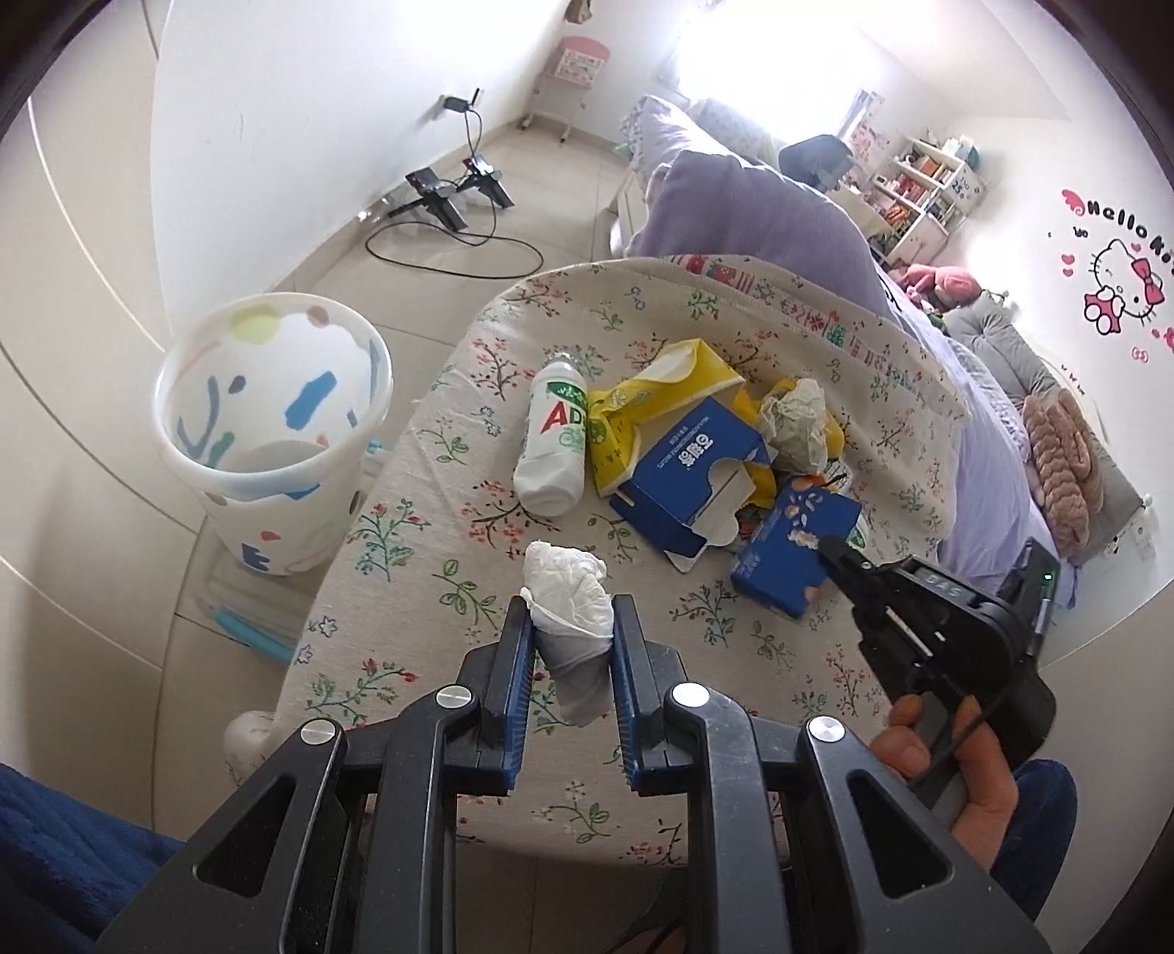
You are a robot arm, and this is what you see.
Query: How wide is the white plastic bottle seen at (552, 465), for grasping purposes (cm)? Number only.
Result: 3.5
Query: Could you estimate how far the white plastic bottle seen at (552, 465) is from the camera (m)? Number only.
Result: 0.253
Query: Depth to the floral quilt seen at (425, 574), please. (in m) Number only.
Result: 0.219
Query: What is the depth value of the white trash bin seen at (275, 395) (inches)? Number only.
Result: 14.4
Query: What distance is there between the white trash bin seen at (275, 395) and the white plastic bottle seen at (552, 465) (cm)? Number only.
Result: 31.2
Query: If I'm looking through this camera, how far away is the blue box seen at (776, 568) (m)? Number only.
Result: 0.267
